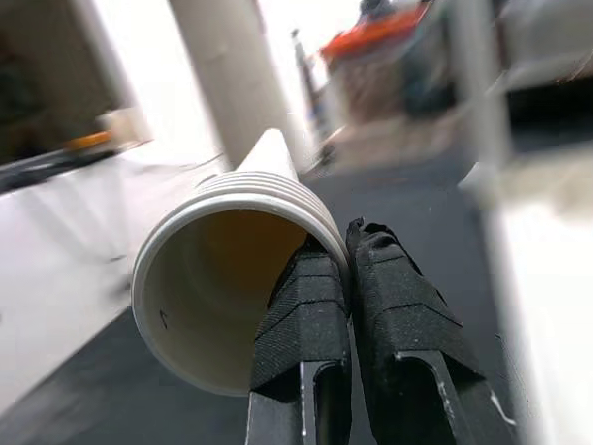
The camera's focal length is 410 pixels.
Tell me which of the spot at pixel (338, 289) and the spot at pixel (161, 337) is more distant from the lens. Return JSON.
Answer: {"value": "spot at pixel (161, 337)"}
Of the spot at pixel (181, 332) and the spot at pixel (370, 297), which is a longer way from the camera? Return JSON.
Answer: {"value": "spot at pixel (181, 332)"}
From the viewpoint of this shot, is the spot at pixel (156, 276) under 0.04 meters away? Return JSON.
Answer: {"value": false}
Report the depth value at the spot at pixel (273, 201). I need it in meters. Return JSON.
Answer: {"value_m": 0.086}
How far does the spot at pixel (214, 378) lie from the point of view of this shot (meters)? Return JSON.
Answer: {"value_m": 0.104}
